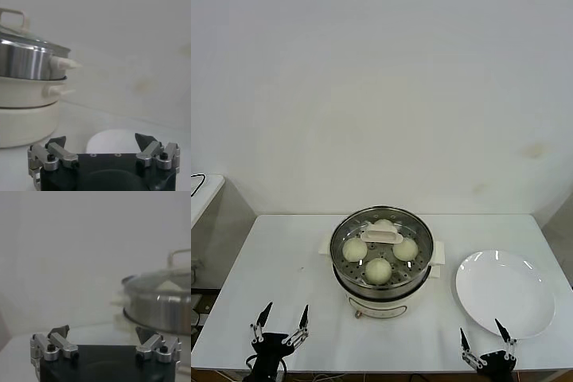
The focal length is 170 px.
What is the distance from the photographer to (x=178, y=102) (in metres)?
0.69

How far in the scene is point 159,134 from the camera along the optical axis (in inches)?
23.80

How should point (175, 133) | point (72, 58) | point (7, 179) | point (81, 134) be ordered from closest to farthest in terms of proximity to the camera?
point (7, 179)
point (81, 134)
point (175, 133)
point (72, 58)

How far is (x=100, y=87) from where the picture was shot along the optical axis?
71.9 cm

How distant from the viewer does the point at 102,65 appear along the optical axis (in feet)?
2.32

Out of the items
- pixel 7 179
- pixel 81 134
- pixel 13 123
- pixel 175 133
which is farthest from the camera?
pixel 175 133

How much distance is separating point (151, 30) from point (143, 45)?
2.48 inches

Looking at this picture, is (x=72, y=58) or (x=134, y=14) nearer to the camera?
(x=134, y=14)

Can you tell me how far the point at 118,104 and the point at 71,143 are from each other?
13.74 inches

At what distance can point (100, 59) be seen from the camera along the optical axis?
70.4cm

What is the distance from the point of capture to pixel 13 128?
32.9cm

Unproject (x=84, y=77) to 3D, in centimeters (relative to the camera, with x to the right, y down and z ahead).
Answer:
(-4.5, -7.7, 72.0)

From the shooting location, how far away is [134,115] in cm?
72.2

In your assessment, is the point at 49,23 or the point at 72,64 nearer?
the point at 72,64

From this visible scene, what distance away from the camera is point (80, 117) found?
60.4 centimetres

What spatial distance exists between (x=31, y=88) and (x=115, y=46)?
45.3 cm

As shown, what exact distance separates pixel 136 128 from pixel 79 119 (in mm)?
211

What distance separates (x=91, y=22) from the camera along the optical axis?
0.69 meters

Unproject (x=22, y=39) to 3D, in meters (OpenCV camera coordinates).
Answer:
(-0.125, -0.095, 0.292)

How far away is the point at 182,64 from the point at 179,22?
0.16 m

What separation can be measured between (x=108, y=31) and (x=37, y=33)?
29.9 centimetres

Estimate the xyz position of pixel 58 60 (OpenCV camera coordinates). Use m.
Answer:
(-0.072, -0.069, 0.338)
